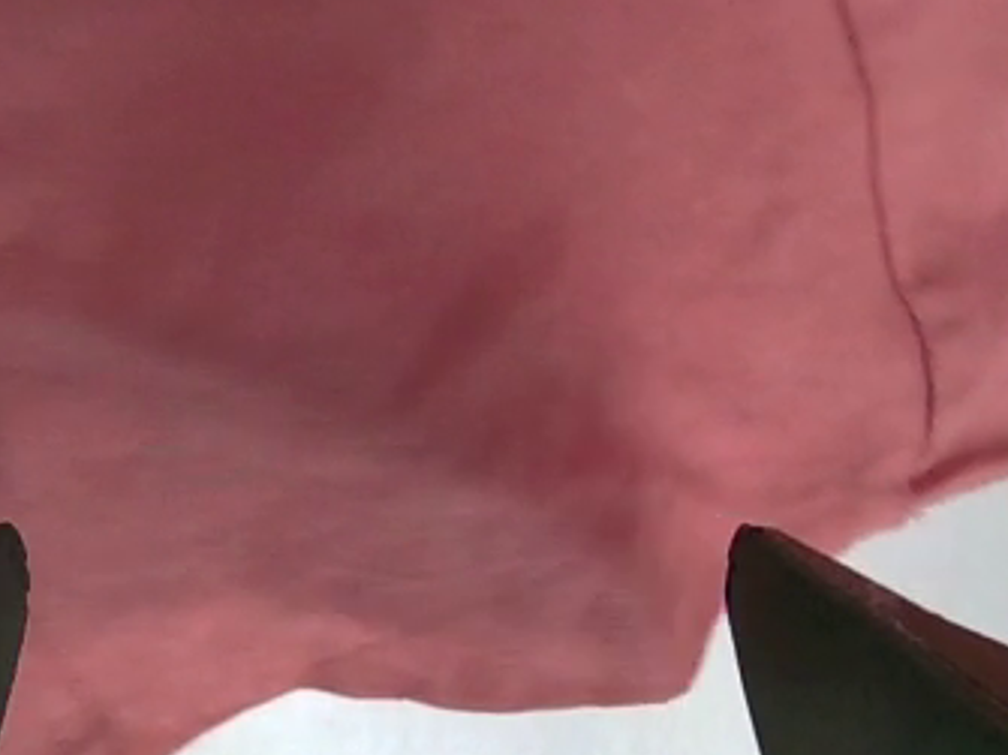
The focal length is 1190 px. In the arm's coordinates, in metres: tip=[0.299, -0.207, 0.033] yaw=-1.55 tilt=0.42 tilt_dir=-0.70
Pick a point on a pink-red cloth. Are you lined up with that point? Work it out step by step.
Pink-red cloth: pixel (368, 154)
Where the gripper would land: (327, 448)
Gap right in the image: about 0.006 m
Gap up in the image: about 0.043 m
Image right, in the arm's axes = (cos(yaw), sin(yaw)) = (cos(-1.55), sin(-1.55)) = (0.021, -1.000)
Image up, in the arm's axes = (-sin(yaw), cos(yaw)) = (1.000, 0.021)
Move = gap right * image right + gap up * image up = 0.006 * (0.021, -1.000) + 0.043 * (1.000, 0.021) = (0.043, -0.005) m
New position = tip + move = (0.299, -0.207) + (0.043, -0.005) = (0.342, -0.212) m
Distance to move = sqrt(0.043^2 + (-0.005)^2) = 0.043 m
Lined up (within 0.02 m)? 0.043 >= 0.02, so no
